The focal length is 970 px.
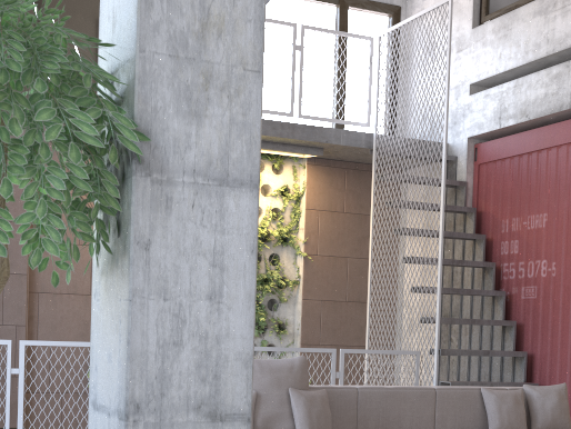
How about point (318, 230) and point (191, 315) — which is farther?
point (318, 230)

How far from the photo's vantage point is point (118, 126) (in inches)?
112

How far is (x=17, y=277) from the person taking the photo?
9541mm

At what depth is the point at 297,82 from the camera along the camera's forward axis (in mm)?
11304

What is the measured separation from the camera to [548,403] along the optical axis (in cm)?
692

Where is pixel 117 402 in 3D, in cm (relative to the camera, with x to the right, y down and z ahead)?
(-52, 58, 294)

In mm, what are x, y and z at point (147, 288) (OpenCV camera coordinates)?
(-413, 221, 2910)

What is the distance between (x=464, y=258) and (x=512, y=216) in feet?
2.49

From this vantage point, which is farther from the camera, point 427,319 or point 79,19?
point 79,19

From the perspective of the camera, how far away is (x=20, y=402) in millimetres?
7525

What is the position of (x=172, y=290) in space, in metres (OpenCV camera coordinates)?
(-0.34, 0.23, 2.94)

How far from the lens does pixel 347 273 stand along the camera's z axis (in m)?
11.1

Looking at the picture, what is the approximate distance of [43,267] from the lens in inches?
128

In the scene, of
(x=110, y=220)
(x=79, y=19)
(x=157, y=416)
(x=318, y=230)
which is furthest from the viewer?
(x=318, y=230)

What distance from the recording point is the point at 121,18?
3.16 meters

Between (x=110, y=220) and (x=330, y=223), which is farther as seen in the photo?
(x=330, y=223)

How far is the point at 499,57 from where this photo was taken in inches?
400

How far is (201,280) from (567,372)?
261 inches

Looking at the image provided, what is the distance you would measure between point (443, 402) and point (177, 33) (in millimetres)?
4356

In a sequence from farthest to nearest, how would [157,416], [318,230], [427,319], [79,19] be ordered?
[318,230] > [79,19] > [427,319] > [157,416]

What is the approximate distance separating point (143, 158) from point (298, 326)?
8.09 metres

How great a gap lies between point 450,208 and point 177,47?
7403 millimetres

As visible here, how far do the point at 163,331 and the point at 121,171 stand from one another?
0.52 meters
